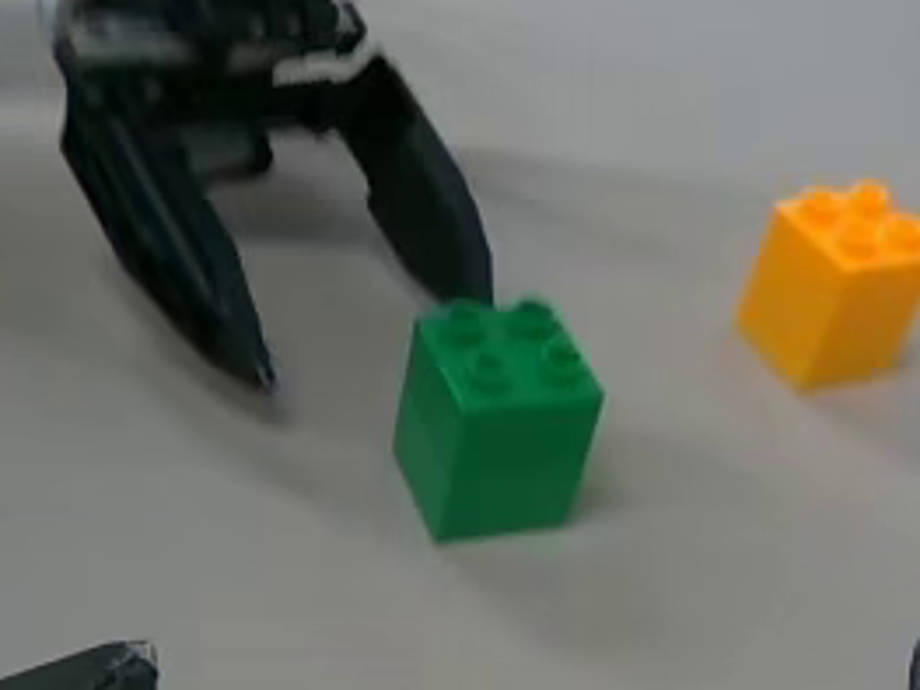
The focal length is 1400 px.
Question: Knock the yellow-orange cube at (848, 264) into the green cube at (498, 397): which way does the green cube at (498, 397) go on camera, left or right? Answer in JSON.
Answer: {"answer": "left"}

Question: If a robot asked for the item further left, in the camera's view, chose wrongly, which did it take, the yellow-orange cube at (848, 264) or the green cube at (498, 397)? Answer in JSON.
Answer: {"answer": "the yellow-orange cube"}

